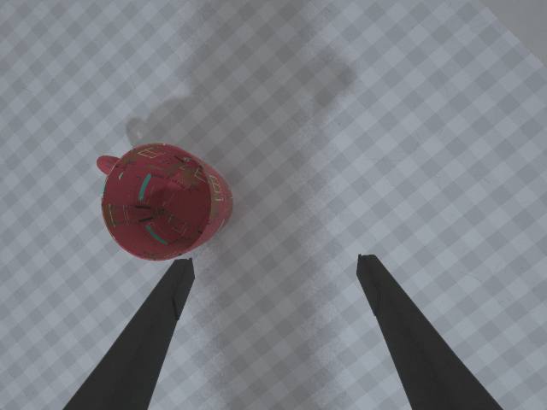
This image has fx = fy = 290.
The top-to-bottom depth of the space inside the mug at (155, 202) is 0.069 meters.
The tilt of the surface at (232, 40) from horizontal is 0 degrees.
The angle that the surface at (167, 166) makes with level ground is 84 degrees.
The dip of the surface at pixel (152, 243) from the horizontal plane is 86 degrees.
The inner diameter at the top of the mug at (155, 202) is 0.074 meters.
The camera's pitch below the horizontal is 84 degrees.
